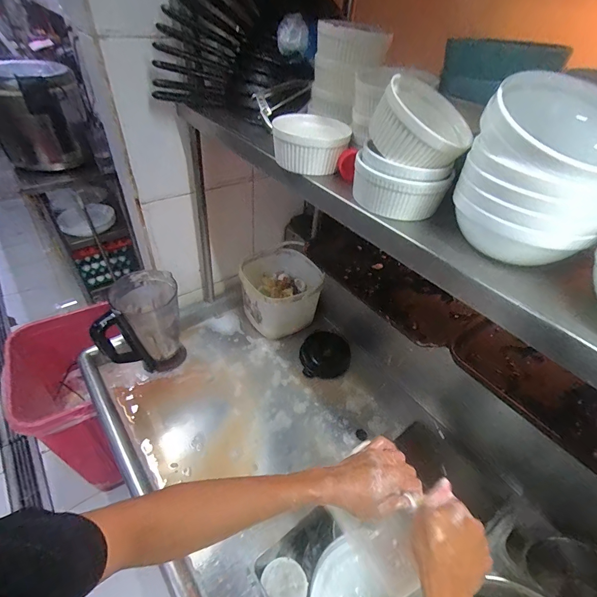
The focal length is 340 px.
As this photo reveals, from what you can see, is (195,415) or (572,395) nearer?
(572,395)

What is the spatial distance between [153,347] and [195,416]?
197 millimetres

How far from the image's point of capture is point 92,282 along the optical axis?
206.0cm

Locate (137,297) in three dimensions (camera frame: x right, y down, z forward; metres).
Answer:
(-0.399, -0.002, 0.857)

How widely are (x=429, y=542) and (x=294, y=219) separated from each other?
0.85 m

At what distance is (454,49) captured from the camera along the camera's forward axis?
0.45 m

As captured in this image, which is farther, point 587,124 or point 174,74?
point 174,74

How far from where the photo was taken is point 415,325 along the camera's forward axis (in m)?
0.78

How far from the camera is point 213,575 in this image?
0.61 metres

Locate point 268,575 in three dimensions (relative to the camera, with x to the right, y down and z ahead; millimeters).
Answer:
(-63, 587, 708)

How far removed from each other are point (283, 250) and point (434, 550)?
33.43 inches

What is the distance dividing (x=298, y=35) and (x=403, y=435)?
86.3cm

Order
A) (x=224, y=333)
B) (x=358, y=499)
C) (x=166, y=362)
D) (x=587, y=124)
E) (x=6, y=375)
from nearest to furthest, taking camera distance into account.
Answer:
(x=587, y=124) → (x=358, y=499) → (x=166, y=362) → (x=224, y=333) → (x=6, y=375)

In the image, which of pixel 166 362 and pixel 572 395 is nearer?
pixel 572 395

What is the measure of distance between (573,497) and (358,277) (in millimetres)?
698

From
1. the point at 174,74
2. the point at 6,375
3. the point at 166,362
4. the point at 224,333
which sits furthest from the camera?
the point at 6,375

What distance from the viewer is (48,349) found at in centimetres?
122.5

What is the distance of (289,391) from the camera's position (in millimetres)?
903

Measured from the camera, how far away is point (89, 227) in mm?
1788

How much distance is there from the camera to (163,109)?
69.7 cm

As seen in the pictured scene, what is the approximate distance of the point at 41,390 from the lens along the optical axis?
48.26 inches

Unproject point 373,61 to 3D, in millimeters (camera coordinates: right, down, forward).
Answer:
(104, -324, 481)

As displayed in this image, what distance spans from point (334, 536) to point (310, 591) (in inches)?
4.37
